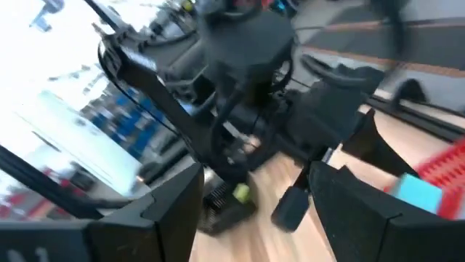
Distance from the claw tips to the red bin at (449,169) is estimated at 29 cm.
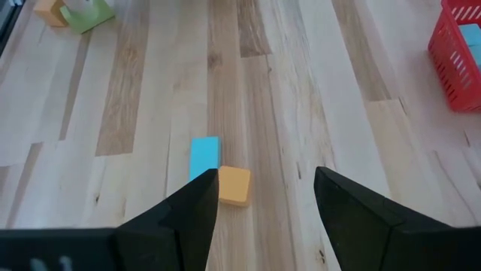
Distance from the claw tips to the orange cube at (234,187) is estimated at 11 cm.
